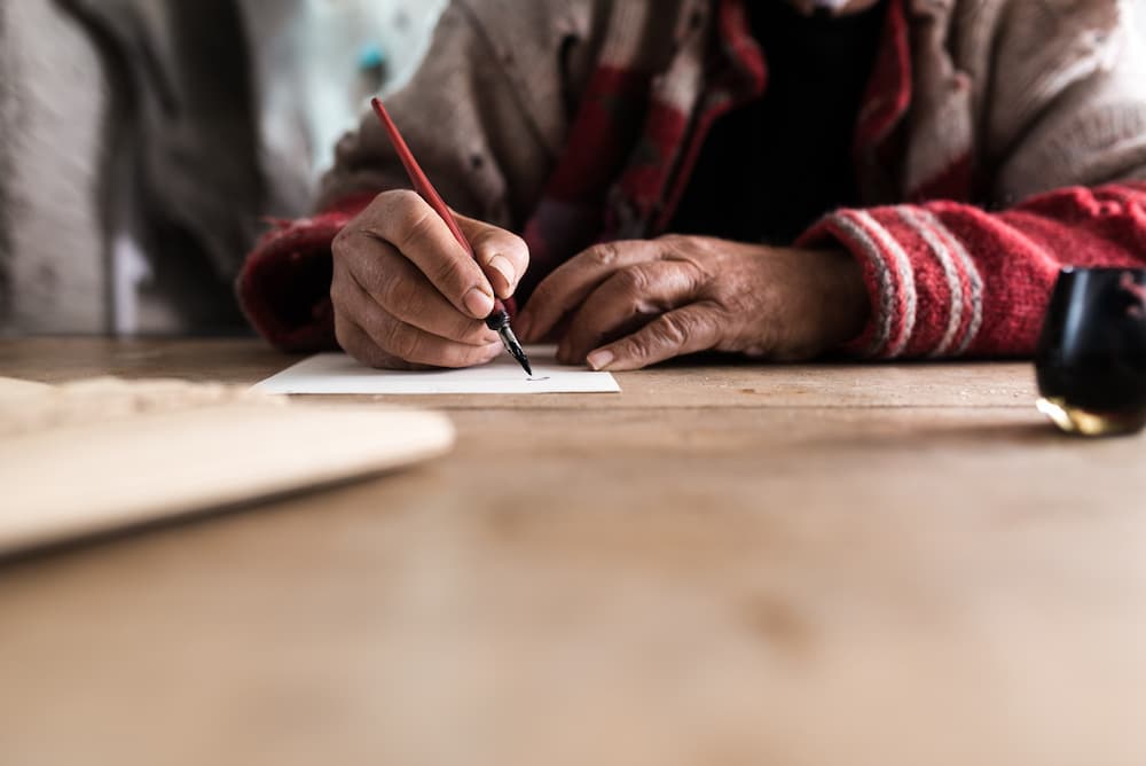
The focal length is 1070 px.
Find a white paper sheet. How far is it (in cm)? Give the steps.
Position in the image: (440, 381)
Edge pixels: (258, 384), (612, 377)
Apparent span = √((612 - 258)² + (384 - 377)²) = 354 px
True span ≈ 15.9 cm
Distance from the camera = focal length · true span / apparent span = 1070 · 15.9 / 354 = 48.1 cm
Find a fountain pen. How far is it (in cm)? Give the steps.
Position in the image: (446, 216)
Edge pixels: (375, 99), (531, 374)
Apparent span = √((531 - 375)² + (374 - 99)²) = 316 px
True span ≈ 14.8 cm
Distance from the camera = focal length · true span / apparent span = 1070 · 14.8 / 316 = 50.1 cm
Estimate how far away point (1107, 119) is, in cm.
68.1
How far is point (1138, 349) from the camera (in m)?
0.352
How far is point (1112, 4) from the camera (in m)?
0.717
